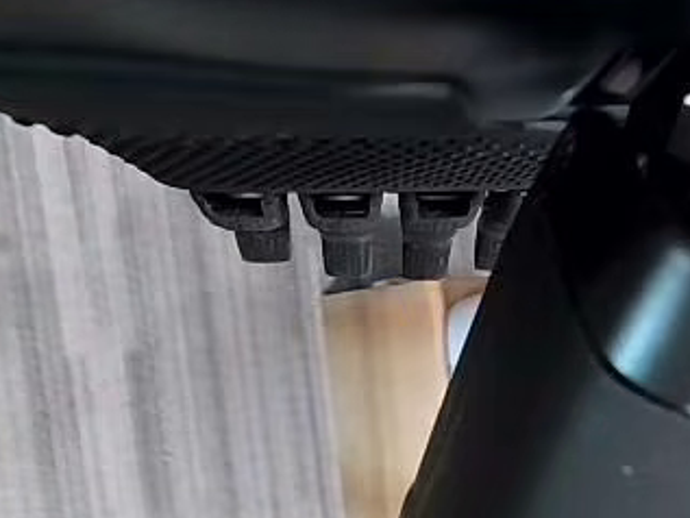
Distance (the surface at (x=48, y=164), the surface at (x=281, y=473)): 40.7cm
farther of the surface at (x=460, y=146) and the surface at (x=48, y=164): the surface at (x=48, y=164)
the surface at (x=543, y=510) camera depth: 5.2cm
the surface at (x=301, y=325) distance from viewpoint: 80.6cm
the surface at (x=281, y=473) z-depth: 75.8cm
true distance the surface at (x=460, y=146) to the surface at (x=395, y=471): 70.9cm
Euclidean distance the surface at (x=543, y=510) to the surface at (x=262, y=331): 72.7cm
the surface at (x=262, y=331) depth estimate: 76.8cm
